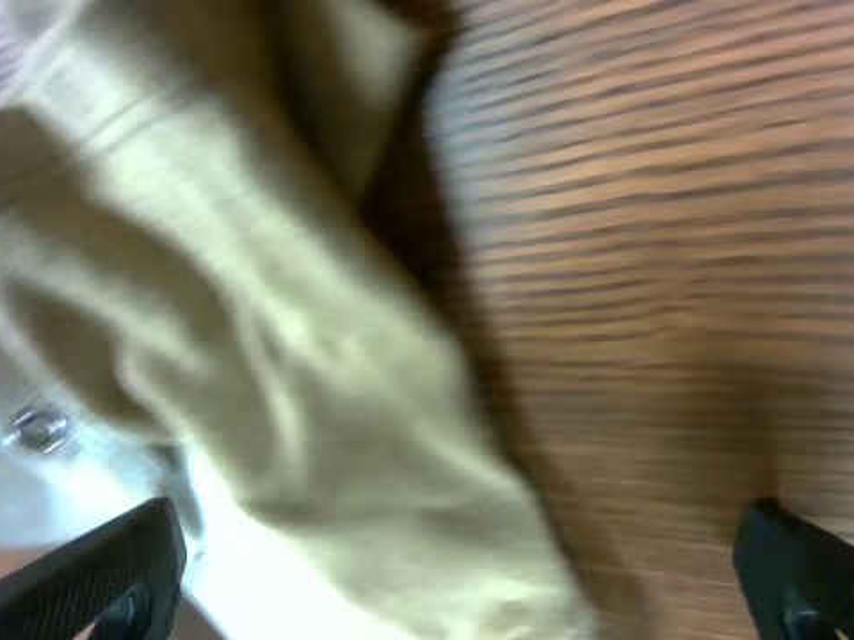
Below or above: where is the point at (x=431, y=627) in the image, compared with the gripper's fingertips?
below
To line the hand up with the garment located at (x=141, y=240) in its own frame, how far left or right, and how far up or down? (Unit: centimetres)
5.5 cm left and 4.3 cm up
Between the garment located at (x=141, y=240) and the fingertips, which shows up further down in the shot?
the fingertips
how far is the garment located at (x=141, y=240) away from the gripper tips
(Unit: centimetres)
~7.3 cm
